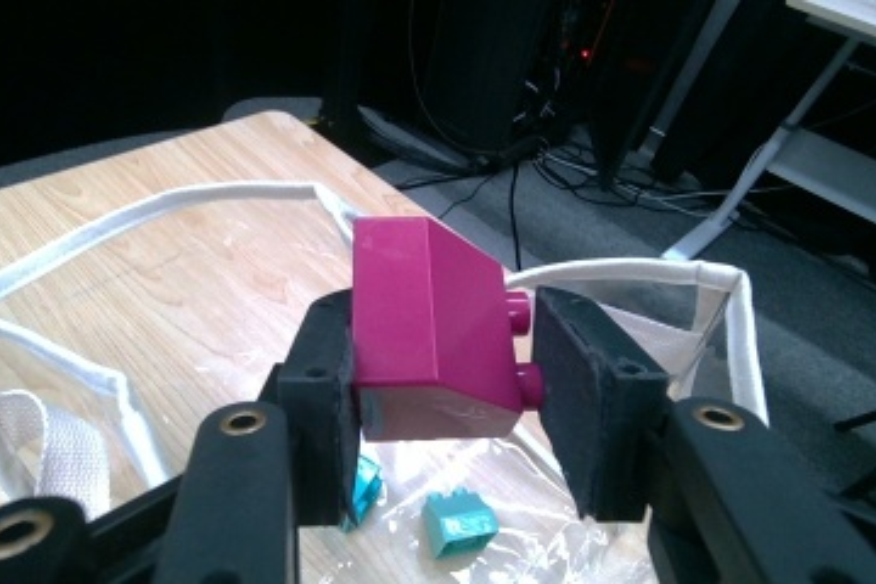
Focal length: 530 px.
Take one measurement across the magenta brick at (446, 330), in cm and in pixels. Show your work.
Actual size ≈ 3.9 cm
Edges: (446, 227), (446, 436)
Apparent size = 436 - 227 = 209 px
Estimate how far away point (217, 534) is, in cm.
4.9
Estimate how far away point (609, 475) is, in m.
0.08
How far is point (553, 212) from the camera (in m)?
1.75
